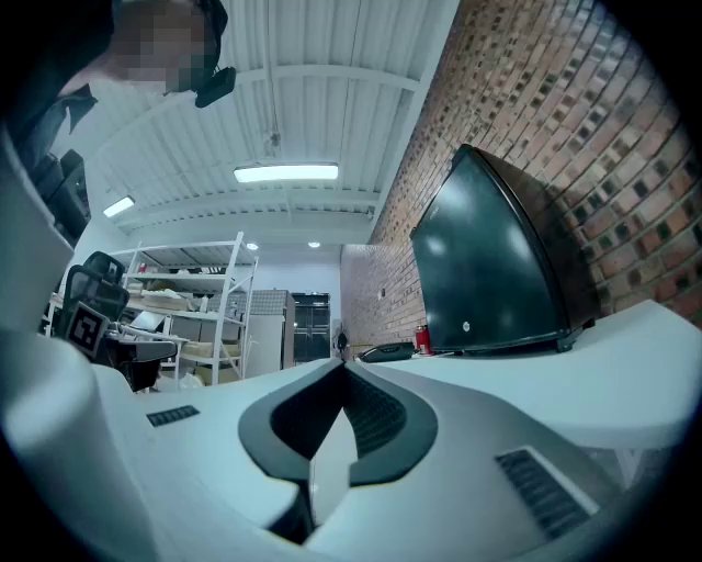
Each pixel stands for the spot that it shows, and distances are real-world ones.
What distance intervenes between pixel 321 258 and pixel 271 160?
4.97 metres

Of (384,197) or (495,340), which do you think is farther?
(384,197)

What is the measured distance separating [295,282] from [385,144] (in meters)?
5.44

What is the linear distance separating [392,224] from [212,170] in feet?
8.42

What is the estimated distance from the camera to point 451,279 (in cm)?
40.3

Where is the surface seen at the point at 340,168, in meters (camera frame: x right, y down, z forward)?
(-0.105, -1.457, 1.970)

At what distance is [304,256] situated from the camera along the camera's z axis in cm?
654.4

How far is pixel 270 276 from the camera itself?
19.910 feet

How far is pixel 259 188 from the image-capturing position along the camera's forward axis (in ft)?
6.99

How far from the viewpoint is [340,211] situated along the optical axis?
269.5cm

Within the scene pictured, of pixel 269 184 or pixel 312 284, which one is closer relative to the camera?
pixel 269 184

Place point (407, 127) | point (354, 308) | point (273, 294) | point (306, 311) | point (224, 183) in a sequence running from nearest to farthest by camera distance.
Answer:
point (407, 127), point (224, 183), point (273, 294), point (354, 308), point (306, 311)

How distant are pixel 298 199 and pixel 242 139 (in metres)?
1.07

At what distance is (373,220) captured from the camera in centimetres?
246.0

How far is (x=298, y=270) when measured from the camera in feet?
20.86

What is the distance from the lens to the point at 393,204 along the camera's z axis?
1742 millimetres

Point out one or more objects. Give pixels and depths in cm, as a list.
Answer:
- monitor (494, 262): 26.6 cm

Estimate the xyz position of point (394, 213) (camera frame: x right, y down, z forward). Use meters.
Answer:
(0.503, -0.712, 1.722)
